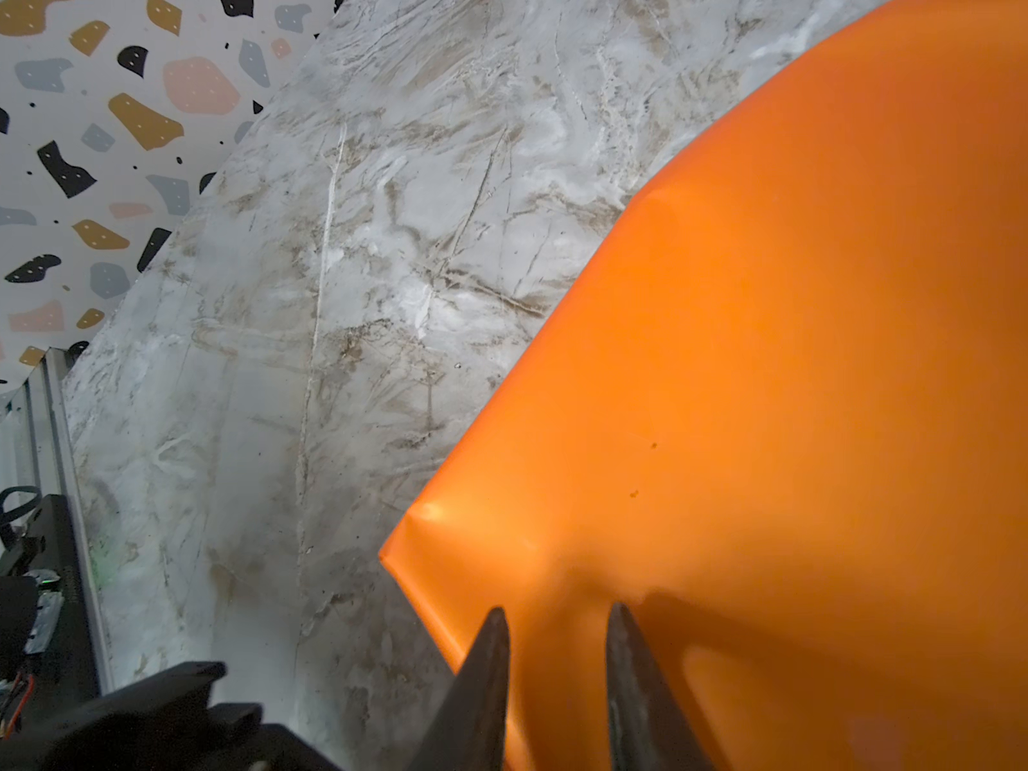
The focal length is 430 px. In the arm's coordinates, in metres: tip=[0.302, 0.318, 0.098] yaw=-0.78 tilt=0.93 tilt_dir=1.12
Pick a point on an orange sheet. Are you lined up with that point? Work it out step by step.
Orange sheet: pixel (830, 432)
Spot straight below the gripper: (560, 629)
Offset right in the image ≈ 0.059 m
Offset up in the image ≈ 0.034 m
Image right, in the arm's axes = (cos(yaw), sin(yaw)) = (cos(-0.78), sin(-0.78)) = (0.711, -0.703)
Image up, in the arm's axes = (-sin(yaw), cos(yaw)) = (0.703, 0.711)
Move = offset right × image right + offset up × image up = 0.059 × (0.711, -0.703) + 0.034 × (0.703, 0.711) = (0.066, -0.017) m
New position = tip + move = (0.302, 0.318) + (0.066, -0.017) = (0.368, 0.301) m
Length of the move = √(0.066² + (-0.017)²) = 0.068 m
Lined up (within 0.02 m)? 0.068 ≥ 0.02, so no
